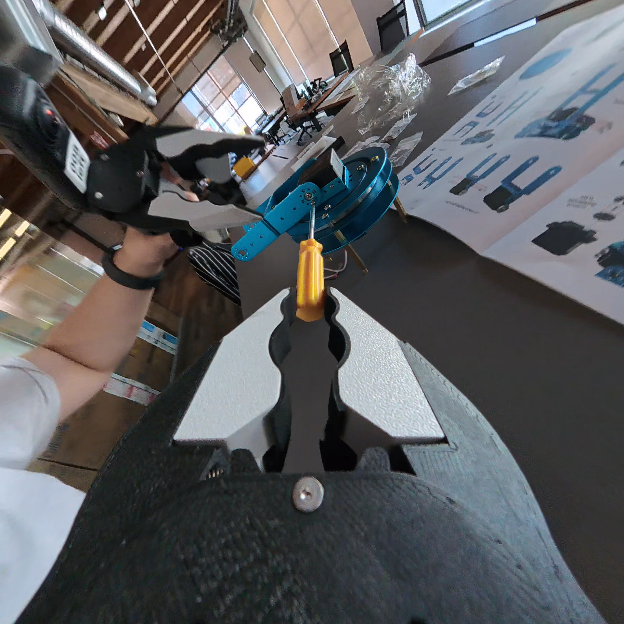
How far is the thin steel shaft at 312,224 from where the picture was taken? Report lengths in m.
0.212
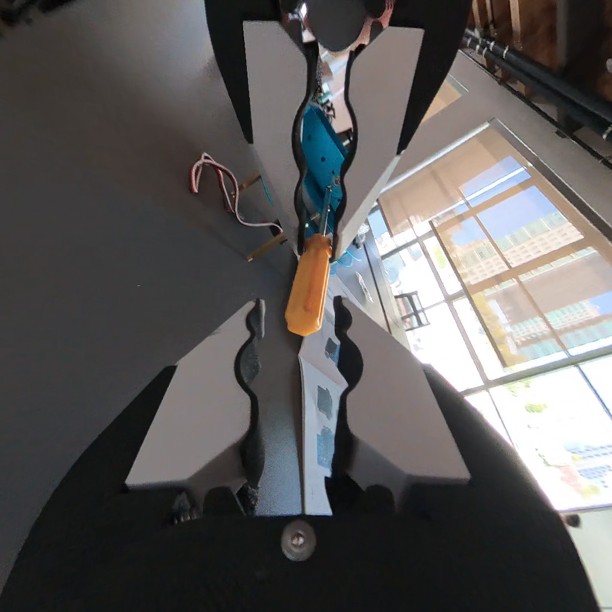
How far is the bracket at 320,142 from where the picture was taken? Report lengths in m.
0.243
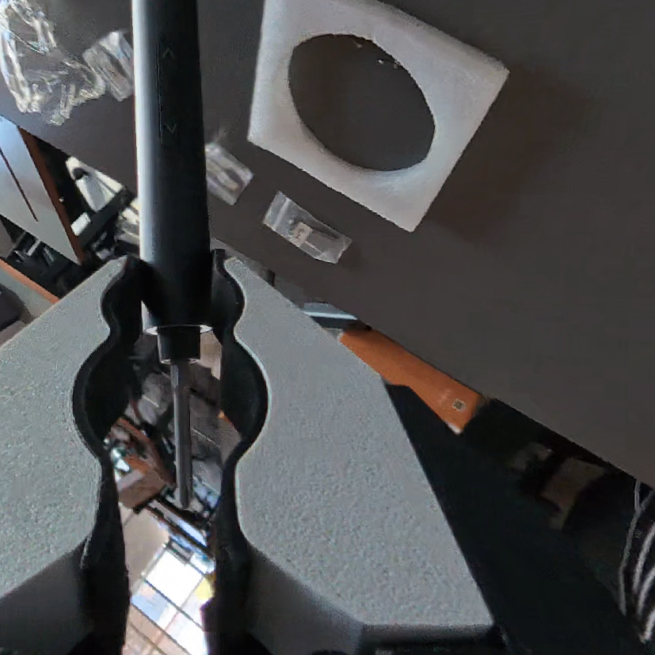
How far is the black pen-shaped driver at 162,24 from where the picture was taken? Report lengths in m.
0.145
